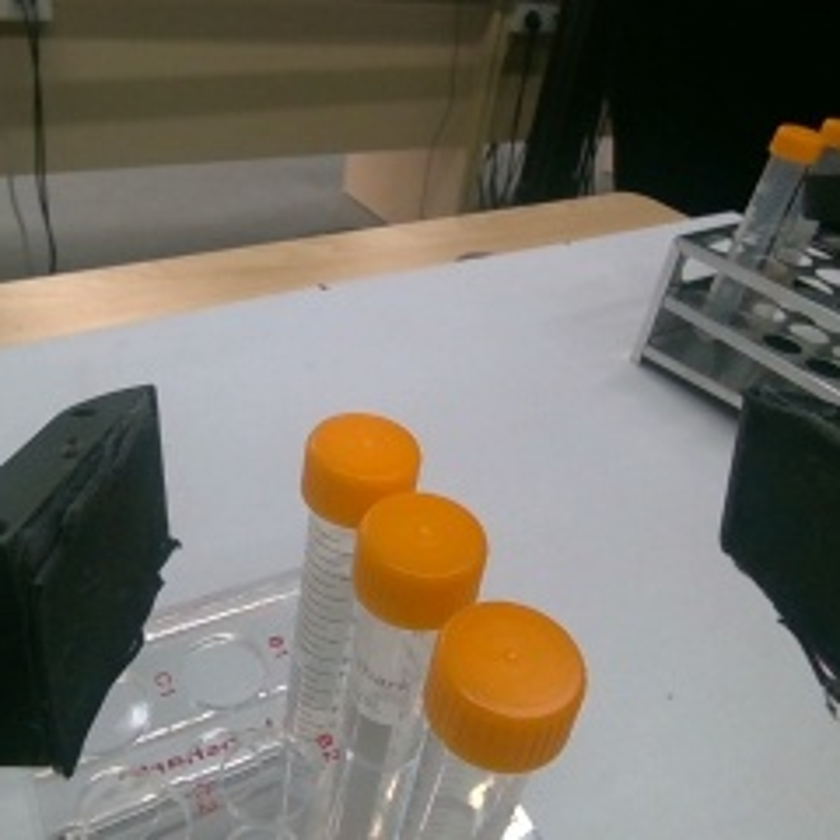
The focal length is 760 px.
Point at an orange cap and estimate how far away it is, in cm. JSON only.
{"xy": [505, 691], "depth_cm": 9.7}
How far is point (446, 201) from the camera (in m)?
1.884
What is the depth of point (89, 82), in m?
1.380
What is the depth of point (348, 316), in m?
0.417
